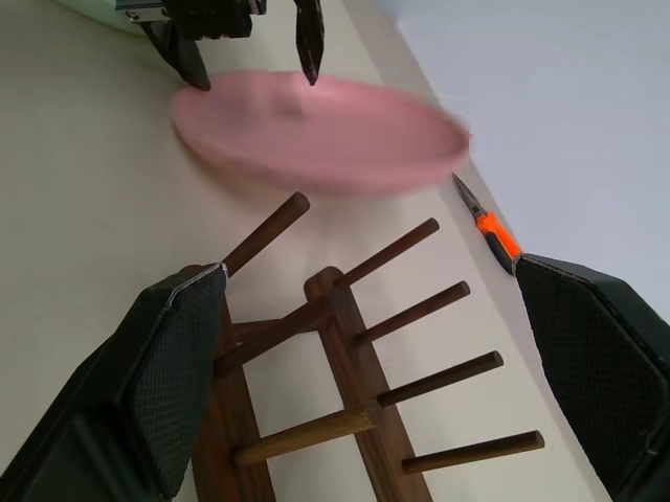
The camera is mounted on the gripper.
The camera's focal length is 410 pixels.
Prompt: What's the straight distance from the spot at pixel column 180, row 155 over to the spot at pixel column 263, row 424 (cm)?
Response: About 16 centimetres.

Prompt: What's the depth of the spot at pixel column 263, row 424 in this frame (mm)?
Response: The depth is 198 millimetres.

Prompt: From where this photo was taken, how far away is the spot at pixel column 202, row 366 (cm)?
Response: I'd say 8 centimetres.

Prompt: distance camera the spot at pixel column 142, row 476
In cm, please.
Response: Roughly 6 centimetres from the viewpoint.

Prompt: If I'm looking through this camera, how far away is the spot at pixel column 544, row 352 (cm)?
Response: 9 centimetres, roughly.

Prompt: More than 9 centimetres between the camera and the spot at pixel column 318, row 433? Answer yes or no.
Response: yes

